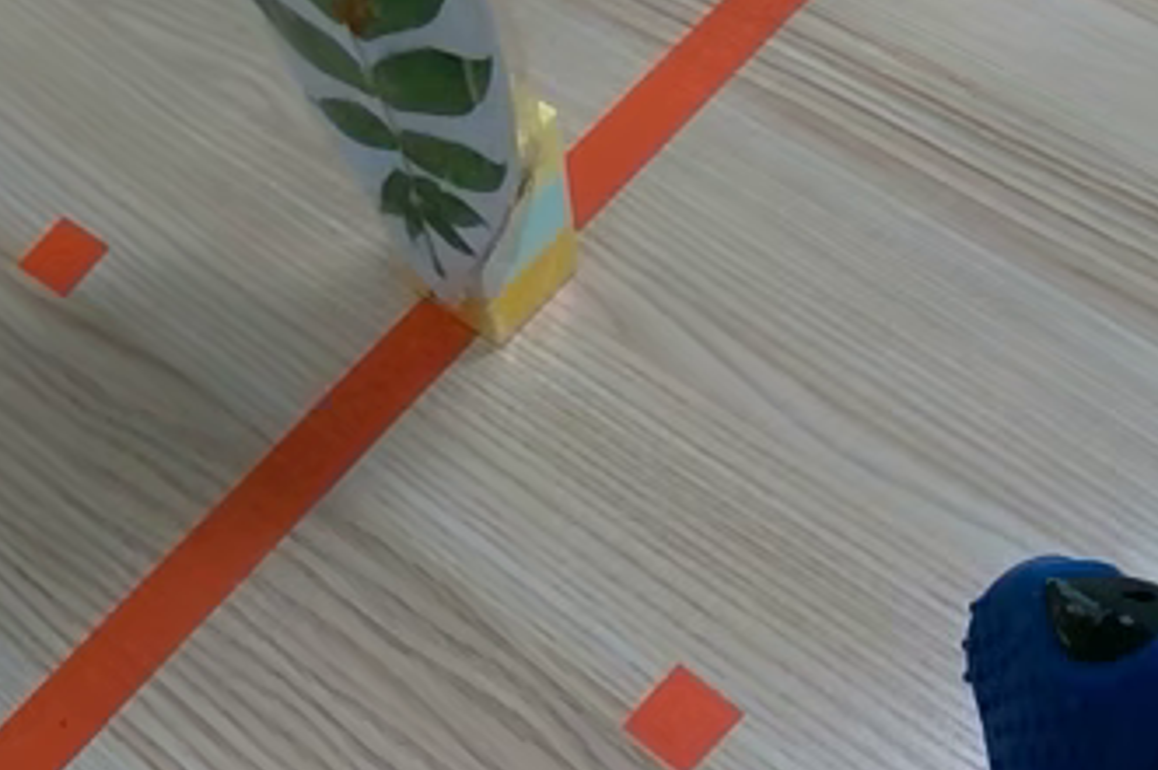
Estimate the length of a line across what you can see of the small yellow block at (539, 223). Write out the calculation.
Physical size ≈ 5.1 cm
Edge pixels: (499, 340), (565, 151)
Size in pixels = √((565 - 499)² + (340 - 151)²) = 200 px
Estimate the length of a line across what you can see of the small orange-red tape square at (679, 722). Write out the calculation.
Physical size ≈ 2.0 cm
Edge pixels: (650, 752), (712, 690)
Size in pixels = √((712 - 650)² + (752 - 690)²) = 88 px
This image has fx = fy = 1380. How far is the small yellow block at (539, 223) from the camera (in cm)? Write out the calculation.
Distance = focal length · physical size / size in pixels = 1380 · 5.1 / 200 = 35.2 cm
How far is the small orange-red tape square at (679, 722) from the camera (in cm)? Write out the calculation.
Distance = focal length · physical size / size in pixels = 1380 · 2.0 / 88 = 31.4 cm
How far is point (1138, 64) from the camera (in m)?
0.38
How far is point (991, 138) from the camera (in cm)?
37.6
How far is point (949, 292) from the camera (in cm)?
35.7
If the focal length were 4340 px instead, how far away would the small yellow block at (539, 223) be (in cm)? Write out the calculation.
Distance = focal length · physical size / size in pixels = 4340 · 5.1 / 200 = 110.7 cm
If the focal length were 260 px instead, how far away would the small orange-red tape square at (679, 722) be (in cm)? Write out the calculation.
Distance = focal length · physical size / size in pixels = 260 · 2.0 / 88 = 5.9 cm
